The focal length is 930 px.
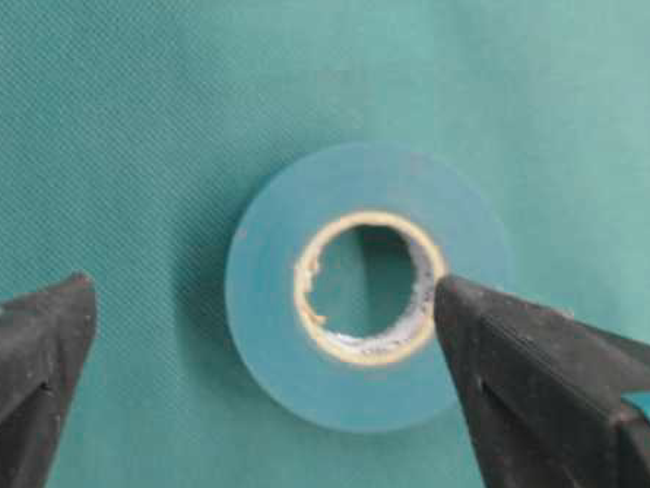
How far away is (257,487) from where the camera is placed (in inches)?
9.62

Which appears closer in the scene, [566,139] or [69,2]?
[69,2]

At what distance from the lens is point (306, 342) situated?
0.23 m

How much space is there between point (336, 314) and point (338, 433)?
32 millimetres

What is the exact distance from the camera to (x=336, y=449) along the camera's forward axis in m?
0.25

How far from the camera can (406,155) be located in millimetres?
228

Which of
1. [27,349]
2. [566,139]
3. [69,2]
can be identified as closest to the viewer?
[27,349]

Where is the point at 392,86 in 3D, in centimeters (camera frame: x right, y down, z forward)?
(1.7, -4.1, 24.3)

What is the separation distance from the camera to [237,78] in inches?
9.29

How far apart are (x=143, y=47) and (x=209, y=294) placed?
65 millimetres

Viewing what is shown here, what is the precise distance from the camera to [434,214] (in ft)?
0.75

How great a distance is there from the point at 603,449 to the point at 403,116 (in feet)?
0.49

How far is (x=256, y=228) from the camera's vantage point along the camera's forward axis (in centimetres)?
22.4

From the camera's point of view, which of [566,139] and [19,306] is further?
[566,139]

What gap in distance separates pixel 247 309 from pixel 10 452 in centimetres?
9.7

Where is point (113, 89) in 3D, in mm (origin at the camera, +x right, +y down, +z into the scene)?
(-53, -39, 231)

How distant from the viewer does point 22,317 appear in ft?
0.43

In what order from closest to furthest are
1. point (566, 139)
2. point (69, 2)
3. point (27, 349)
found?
point (27, 349)
point (69, 2)
point (566, 139)

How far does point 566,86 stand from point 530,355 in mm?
143

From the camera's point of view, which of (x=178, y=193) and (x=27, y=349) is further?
(x=178, y=193)

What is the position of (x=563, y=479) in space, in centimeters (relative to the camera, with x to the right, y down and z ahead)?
(3.4, 3.4, 13.5)

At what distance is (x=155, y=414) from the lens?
0.782 ft

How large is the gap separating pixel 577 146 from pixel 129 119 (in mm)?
118
